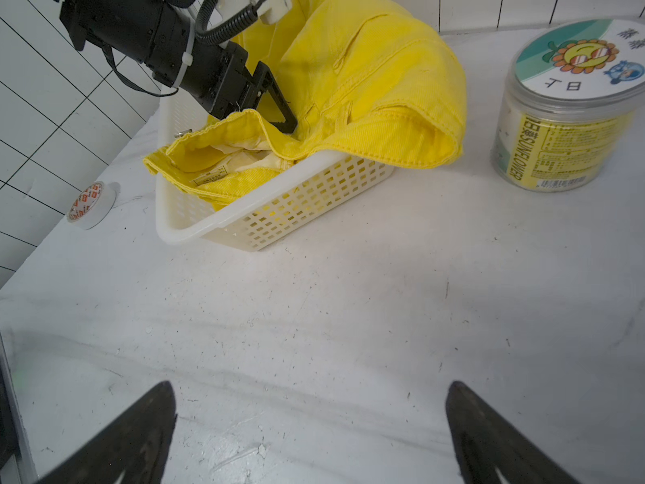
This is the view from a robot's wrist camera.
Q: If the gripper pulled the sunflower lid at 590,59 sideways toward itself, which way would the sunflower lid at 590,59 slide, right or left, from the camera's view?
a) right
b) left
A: b
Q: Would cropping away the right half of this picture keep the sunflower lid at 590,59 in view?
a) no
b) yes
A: a
